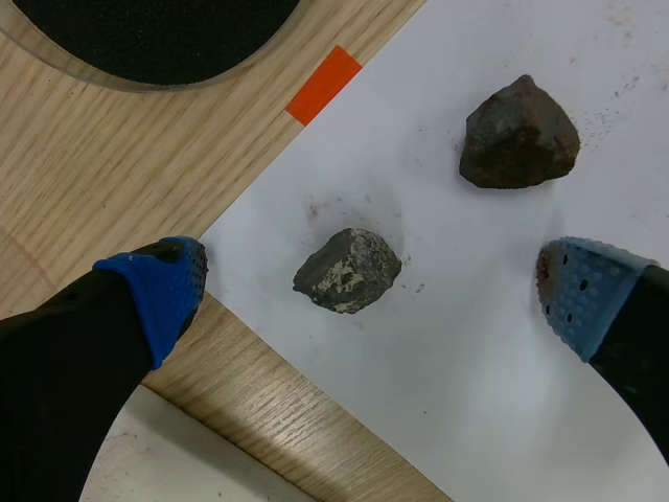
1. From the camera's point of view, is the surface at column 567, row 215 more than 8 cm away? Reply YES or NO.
YES
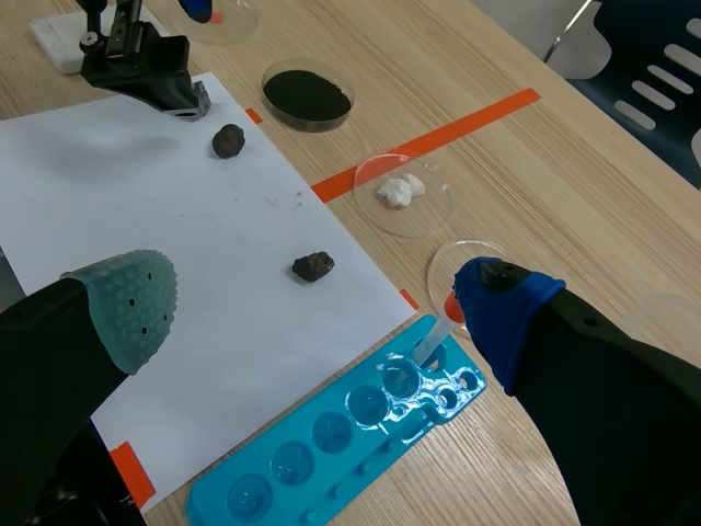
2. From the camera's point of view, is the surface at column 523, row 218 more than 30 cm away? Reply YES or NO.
YES
